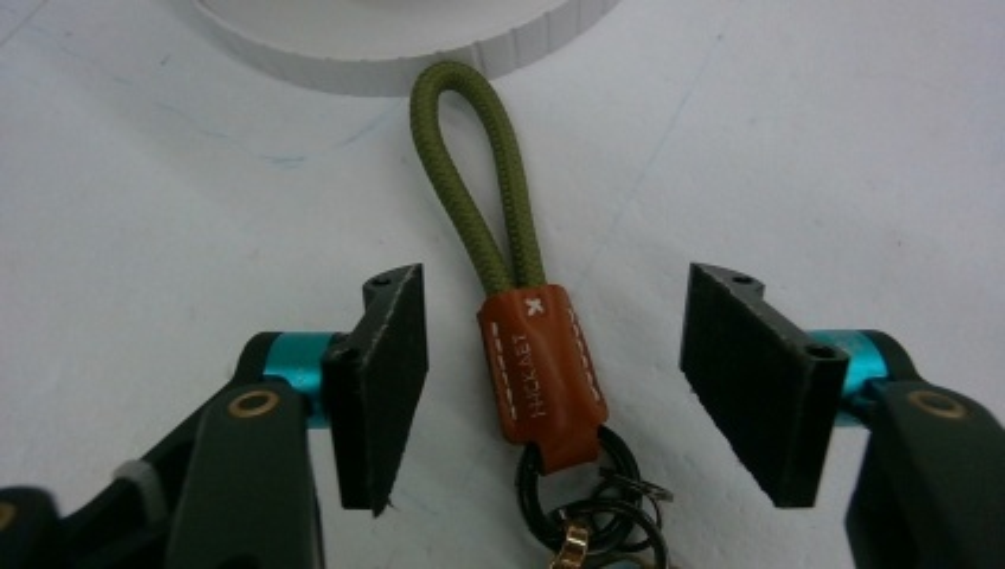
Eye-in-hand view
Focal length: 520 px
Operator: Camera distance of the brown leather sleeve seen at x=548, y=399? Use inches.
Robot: The distance from the camera to the brown leather sleeve seen at x=548, y=399 is 4 inches.
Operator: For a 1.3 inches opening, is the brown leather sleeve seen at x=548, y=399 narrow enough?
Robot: Yes.
